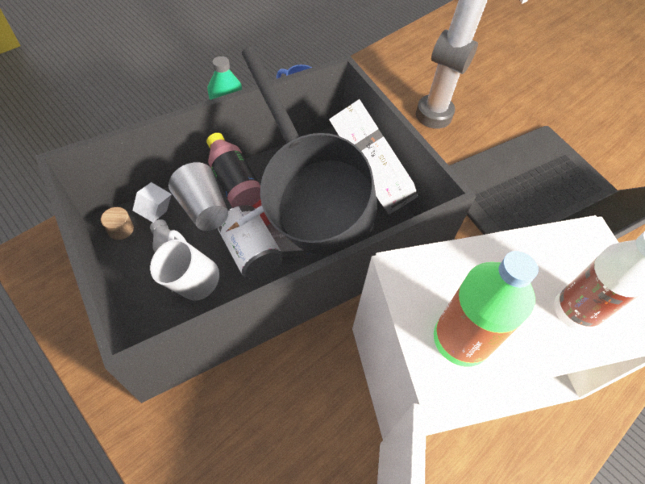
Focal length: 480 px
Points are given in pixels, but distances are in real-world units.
**Question:** Estimate the distance that separates the spot at pixel (242, 434) and the spot at pixel (294, 133). Roughly is fine. Reply in plain English.
**Answer:** Around 0.46 meters, point to point.

**Question:** So is the can seen at (251, 244) further from the camera than 0.5 meters, would you say? Answer yes or no.
**Answer:** Yes

**Question:** Tell me which of the block seen at (151, 202) and the spot at pixel (242, 434) sits nearer to the lens. Reply in plain English.
**Answer:** The spot at pixel (242, 434) is nearer the lens.

